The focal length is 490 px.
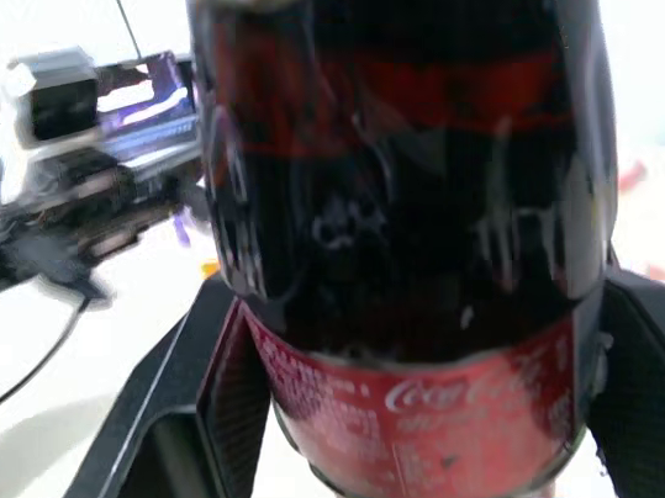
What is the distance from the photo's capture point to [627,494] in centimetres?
6.5

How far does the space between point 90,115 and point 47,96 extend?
0.018 meters

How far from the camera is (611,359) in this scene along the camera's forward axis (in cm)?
6.7

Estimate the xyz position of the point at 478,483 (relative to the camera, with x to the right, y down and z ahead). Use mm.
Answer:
(19, 30, 62)

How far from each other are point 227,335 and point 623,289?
5.5cm

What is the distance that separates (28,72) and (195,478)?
0.209 m

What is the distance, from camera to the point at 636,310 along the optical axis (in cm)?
6.4

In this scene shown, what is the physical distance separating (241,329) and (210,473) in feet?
0.060

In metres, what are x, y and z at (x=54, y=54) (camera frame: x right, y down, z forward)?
(-0.122, -0.085, 0.214)

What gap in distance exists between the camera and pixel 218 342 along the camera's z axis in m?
0.064

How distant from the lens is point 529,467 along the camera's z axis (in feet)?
0.210

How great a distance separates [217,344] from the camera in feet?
0.209

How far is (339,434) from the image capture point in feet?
0.204

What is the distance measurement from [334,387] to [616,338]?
40mm

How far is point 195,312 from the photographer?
2.69 inches

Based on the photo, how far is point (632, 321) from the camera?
6.4cm

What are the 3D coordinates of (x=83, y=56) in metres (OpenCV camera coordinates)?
(-0.113, -0.088, 0.221)
